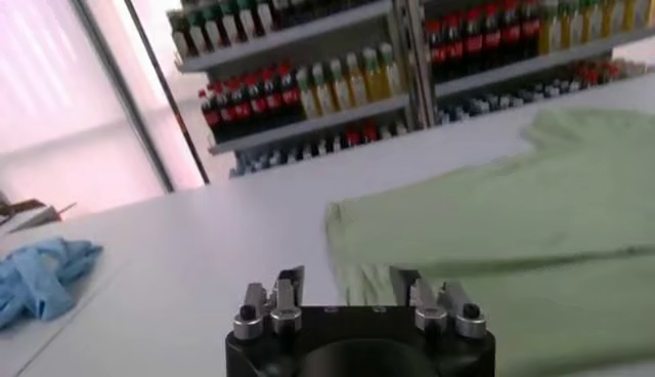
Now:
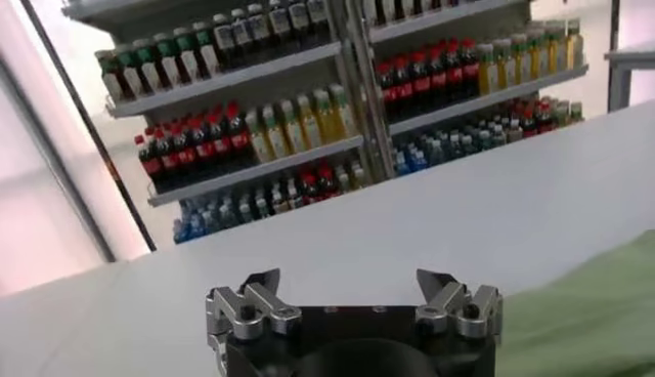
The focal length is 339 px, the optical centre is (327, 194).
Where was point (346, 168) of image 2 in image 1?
[391, 129]
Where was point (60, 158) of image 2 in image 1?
[137, 110]
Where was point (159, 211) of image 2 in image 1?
[217, 160]
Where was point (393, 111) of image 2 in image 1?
[440, 72]
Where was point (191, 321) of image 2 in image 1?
[238, 230]
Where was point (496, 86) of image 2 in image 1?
[558, 45]
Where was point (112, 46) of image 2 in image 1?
[180, 6]
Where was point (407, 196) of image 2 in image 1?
[431, 145]
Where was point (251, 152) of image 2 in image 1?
[300, 108]
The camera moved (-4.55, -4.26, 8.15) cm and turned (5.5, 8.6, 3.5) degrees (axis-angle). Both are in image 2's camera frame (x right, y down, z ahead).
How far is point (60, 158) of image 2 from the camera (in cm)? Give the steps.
Same point in image 1: (137, 110)
Lens distortion: small
Corrected for the turn = (137, 110) rotated by (-5.5, -8.6, -3.5) degrees = (63, 151)
Shift in y = 151 - 158 = -7 px, too small to triangulate
Depth by eye ≈ 182.7 cm
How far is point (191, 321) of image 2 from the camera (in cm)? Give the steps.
Same point in image 1: (238, 230)
Lens distortion: small
Corrected for the turn = (238, 230) rotated by (-5.5, -8.6, -3.5) degrees = (183, 274)
Shift in y = 274 - 321 = -47 px
Pixels from centre = 274 - 194 = 80 px
Depth = (focal length * move down - pixels from centre * move ahead) / shift = (339 * (-4.26) - 80 * 8.15) / (-47) = (-1444.14 - 652) / (-47) = -2096.14 / (-47) = 44.6 cm
